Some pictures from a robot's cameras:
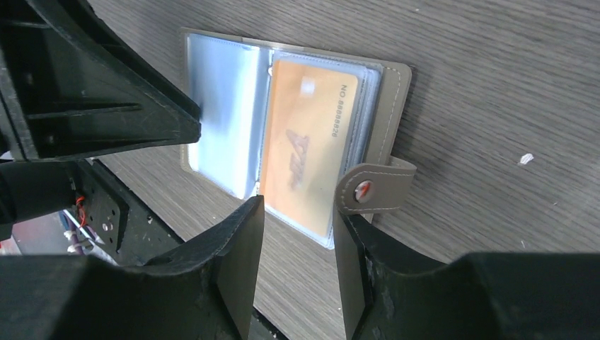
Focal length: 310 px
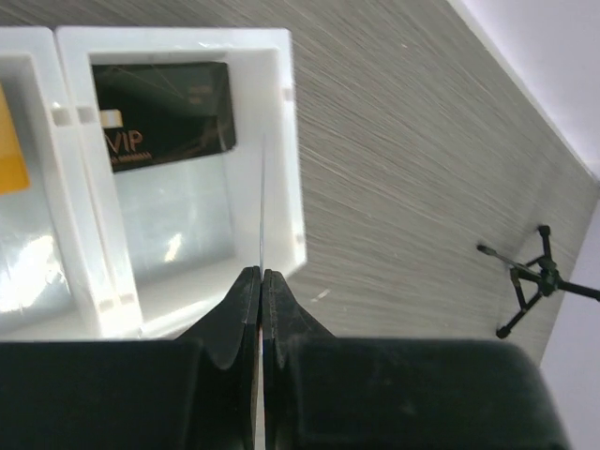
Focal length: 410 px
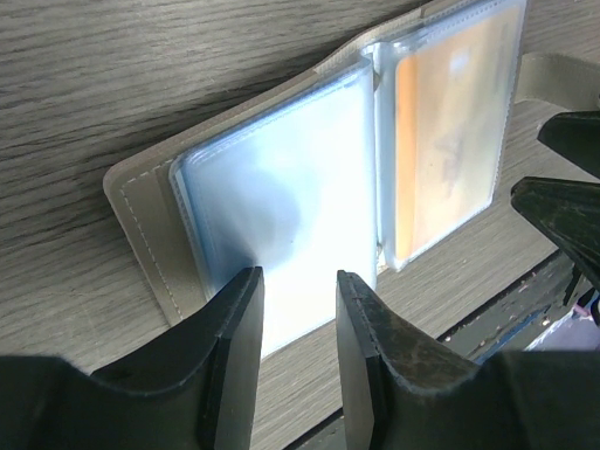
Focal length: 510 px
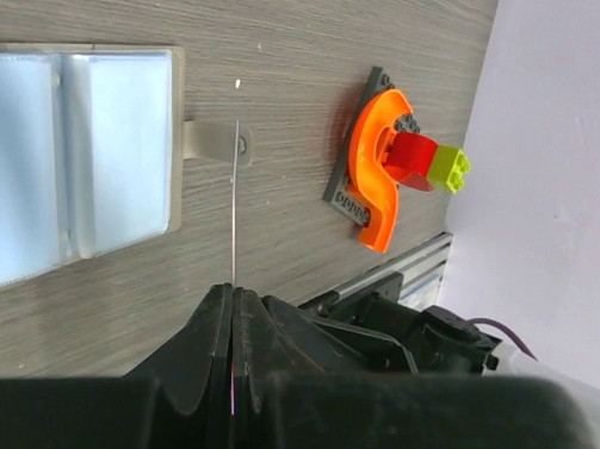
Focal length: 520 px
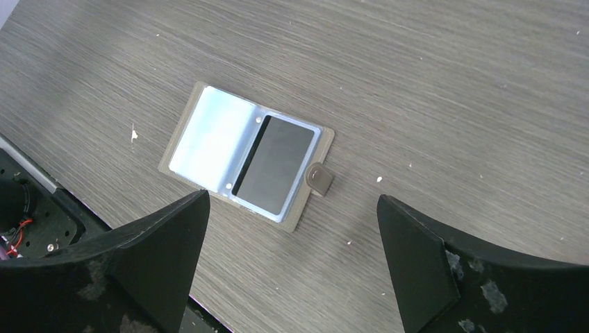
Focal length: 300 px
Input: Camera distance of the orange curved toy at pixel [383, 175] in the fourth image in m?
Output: Approximately 0.480 m.
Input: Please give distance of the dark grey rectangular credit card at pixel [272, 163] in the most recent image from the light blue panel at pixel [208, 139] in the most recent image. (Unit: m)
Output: About 0.070 m, straight-line.
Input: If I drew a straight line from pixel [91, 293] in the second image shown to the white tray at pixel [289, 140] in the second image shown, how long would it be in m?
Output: Roughly 0.136 m.
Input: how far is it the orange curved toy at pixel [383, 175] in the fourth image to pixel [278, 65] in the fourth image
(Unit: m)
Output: Approximately 0.170 m.
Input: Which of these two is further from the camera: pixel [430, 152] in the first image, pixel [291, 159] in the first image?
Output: The farther one is pixel [291, 159] in the first image.
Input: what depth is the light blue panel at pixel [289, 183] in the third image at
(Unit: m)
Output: About 0.140 m from the camera.
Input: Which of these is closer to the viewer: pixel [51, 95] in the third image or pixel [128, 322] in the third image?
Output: Pixel [51, 95] in the third image is in front.
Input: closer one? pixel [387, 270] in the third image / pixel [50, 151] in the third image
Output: Pixel [50, 151] in the third image is closest.
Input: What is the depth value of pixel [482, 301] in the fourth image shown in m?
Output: The camera is 0.835 m from pixel [482, 301] in the fourth image shown.
